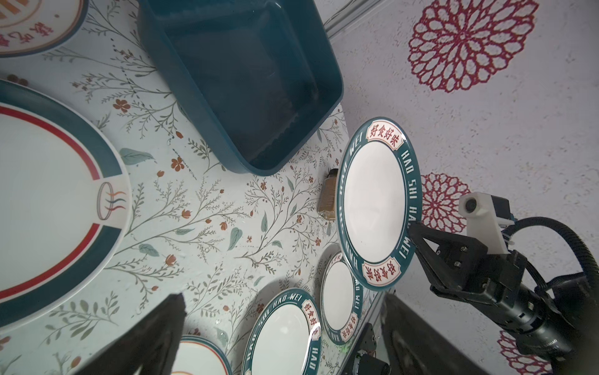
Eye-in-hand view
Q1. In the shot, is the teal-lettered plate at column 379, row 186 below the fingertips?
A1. No.

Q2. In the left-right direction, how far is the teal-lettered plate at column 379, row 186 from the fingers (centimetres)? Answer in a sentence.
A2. To line the gripper up with the teal-lettered plate at column 379, row 186, it needs to move 12.0 centimetres right.

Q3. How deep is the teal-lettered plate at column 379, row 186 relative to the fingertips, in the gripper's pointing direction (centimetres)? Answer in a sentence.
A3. The fingertips would draw level with the teal-lettered plate at column 379, row 186 after a forward move of 16.1 centimetres.

